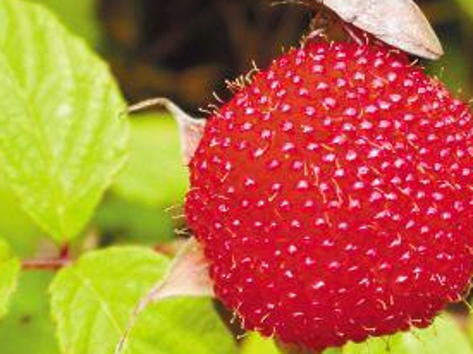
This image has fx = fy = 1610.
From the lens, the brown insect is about 10.9 cm away.
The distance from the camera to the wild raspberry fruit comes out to 10.6 cm.
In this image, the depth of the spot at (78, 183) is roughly 12.0 cm.
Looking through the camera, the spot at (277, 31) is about 20.1 cm away.
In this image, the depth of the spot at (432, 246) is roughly 10.8 cm.
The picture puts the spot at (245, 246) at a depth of 10.7 cm.
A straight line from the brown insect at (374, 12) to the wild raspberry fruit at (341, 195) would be 1.3 cm long.
